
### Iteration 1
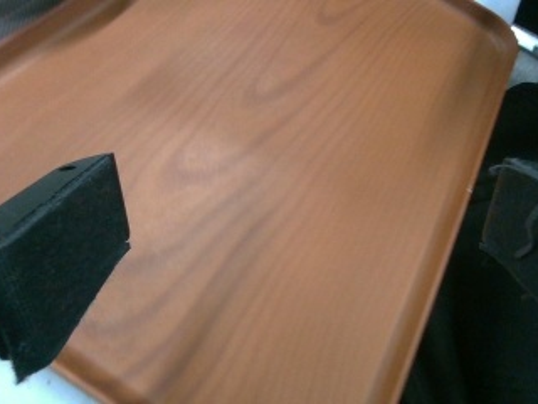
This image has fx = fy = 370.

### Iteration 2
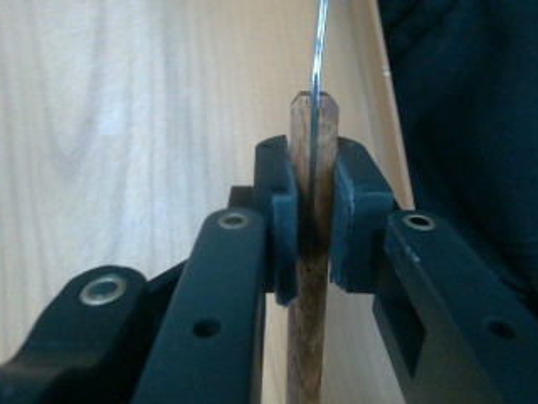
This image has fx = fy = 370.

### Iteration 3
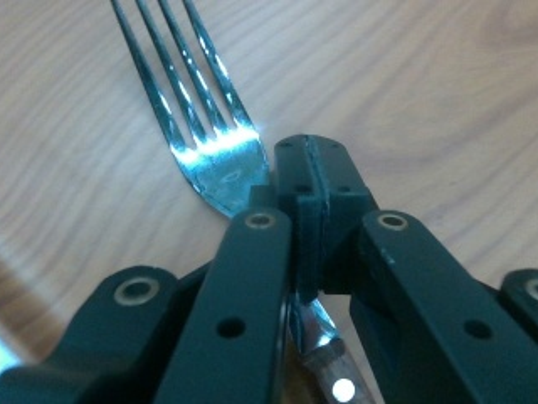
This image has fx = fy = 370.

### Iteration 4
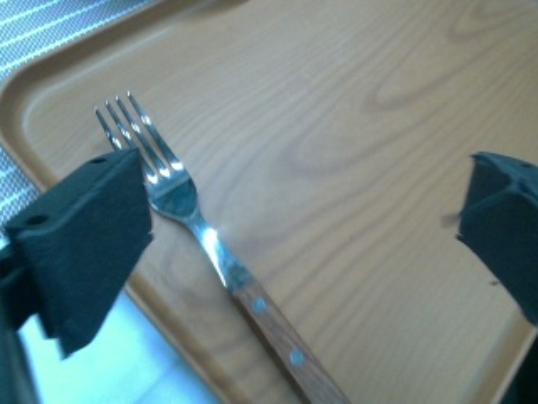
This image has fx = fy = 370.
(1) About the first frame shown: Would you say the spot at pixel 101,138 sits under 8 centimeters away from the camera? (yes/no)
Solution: No.
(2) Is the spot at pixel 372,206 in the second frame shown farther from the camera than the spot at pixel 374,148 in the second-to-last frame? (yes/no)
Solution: No.
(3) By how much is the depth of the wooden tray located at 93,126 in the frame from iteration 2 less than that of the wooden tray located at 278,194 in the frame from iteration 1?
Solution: 4.0 centimeters.
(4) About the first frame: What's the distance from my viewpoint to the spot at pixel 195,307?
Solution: 16.8 centimeters.
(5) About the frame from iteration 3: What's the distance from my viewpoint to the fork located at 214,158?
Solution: 10.3 centimeters.
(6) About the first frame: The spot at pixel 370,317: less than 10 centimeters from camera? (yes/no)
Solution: No.
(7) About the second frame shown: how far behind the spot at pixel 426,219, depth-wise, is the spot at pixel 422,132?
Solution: 10.0 centimeters.
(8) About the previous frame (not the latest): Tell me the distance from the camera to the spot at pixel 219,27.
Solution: 10.6 centimeters.
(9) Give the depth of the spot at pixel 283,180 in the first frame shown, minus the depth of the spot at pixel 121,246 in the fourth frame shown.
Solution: 12.1 centimeters.
